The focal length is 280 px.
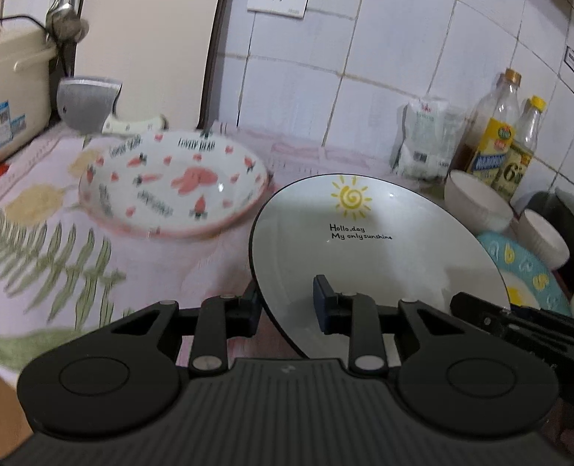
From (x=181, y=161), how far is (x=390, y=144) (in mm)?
346

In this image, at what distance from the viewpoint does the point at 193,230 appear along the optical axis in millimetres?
237

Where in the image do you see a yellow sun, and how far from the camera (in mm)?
(352, 198), 234 mm

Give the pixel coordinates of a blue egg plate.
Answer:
(528, 282)

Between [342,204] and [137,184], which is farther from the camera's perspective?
[137,184]

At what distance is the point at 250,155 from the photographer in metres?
0.314

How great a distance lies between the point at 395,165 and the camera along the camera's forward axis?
0.446 meters

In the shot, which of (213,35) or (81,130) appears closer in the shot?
(213,35)

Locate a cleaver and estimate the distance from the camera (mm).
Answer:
[86, 104], 337 mm

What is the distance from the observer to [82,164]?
285 mm

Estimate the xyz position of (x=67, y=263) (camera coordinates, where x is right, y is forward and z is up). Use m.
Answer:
(-0.192, 0.185, -0.029)

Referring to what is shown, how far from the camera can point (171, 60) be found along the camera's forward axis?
1.060ft

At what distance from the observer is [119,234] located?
0.732 ft

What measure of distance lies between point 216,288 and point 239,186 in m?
0.129

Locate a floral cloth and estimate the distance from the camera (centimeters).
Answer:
(53, 249), 18.9 centimeters

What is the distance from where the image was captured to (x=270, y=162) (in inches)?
14.51

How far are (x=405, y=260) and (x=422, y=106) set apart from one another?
0.982 ft

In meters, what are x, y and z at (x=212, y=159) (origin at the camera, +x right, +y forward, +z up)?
(-0.093, 0.327, 0.091)

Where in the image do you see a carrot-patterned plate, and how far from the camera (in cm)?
(171,185), 28.3 cm

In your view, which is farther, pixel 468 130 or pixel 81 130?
pixel 468 130

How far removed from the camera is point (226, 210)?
270 millimetres

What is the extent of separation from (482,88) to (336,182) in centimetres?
39.5
